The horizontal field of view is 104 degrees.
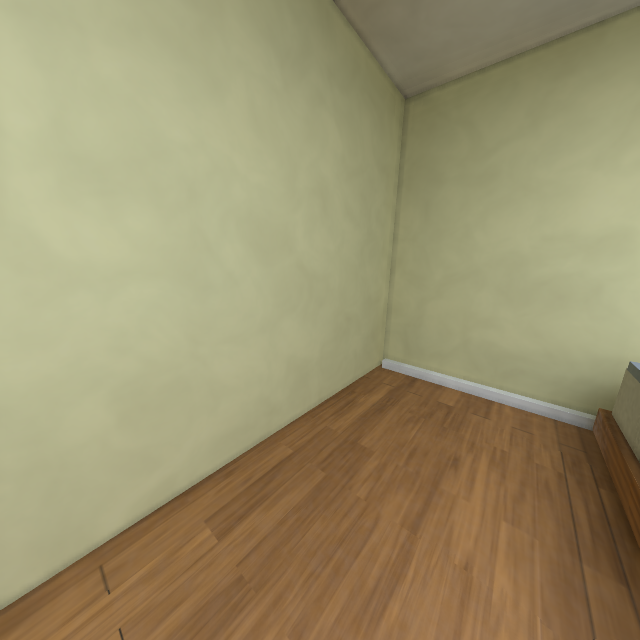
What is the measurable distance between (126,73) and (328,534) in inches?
75.88

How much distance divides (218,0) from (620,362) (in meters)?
3.11

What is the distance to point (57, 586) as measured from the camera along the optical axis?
2.903ft

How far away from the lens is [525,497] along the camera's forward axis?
1.27m

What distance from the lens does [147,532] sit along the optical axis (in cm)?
106.7

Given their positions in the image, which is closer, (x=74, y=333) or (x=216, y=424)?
(x=74, y=333)

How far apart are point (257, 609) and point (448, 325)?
93.01 inches

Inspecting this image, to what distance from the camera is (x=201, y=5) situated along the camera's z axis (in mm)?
984

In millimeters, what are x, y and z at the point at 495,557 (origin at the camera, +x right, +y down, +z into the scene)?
(714, 967, 1006)

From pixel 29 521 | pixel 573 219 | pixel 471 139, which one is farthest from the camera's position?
pixel 471 139

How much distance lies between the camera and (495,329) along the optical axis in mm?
2192

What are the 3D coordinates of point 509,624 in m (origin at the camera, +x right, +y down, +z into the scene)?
(0.627, 1.008, 0.818)

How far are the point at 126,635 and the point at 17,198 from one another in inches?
53.82

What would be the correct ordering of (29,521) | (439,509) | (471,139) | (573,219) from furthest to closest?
(471,139) > (573,219) > (439,509) > (29,521)

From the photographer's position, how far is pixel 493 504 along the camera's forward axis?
123.1 cm

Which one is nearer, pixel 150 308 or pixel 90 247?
pixel 90 247

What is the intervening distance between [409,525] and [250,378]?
3.497 ft

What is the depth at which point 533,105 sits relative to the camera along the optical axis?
1.83m

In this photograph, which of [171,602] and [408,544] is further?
[408,544]

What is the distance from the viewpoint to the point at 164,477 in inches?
46.12

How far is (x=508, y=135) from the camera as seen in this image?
193.9 centimetres

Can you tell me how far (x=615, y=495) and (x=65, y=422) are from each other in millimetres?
2546

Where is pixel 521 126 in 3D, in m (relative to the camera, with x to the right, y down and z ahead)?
(1.536, -1.475, 1.884)
